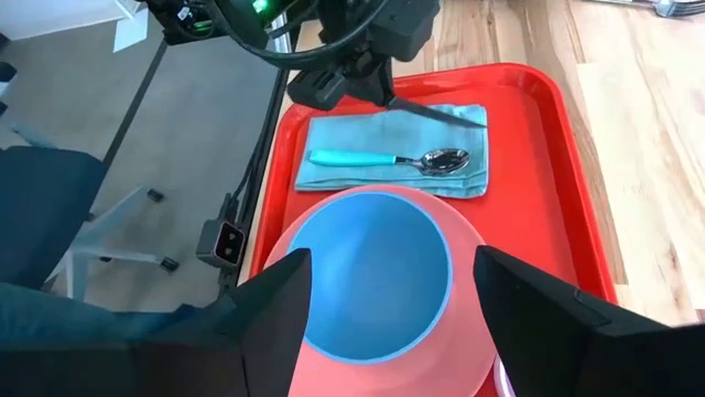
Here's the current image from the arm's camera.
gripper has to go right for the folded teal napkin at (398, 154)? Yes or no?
yes

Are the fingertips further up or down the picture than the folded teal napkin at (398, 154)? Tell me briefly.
In the picture, the fingertips appear further down.

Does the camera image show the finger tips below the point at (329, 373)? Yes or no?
No.

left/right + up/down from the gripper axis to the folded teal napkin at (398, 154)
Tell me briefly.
Move 1.4 inches to the right and 1.9 inches down.

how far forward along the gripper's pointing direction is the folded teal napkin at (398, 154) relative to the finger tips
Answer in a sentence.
The along-axis distance from the fingertips to the folded teal napkin at (398, 154) works out to 13.2 inches.

